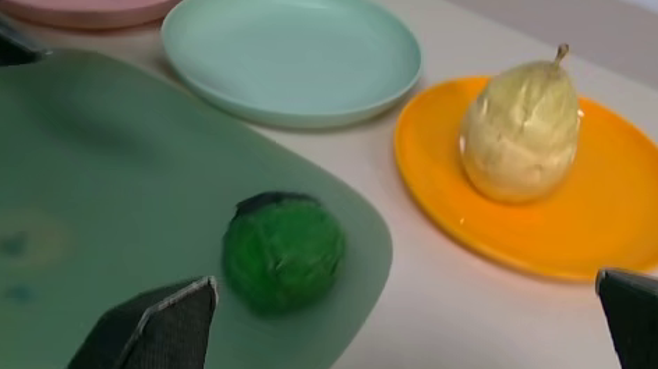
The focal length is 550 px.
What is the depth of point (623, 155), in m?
0.389
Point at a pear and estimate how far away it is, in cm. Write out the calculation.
Pixel: (522, 124)
Edge pixels: (509, 70), (533, 199)
Span in pixels = sqrt((533 - 509)^2 + (199 - 70)^2) = 131 px
Physical span ≈ 7.7 cm
Distance from the camera = focal length * physical span / span in pixels = 550 * 7.7 / 131 = 32.3 cm
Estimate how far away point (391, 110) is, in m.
0.398
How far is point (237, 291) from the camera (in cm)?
25.5
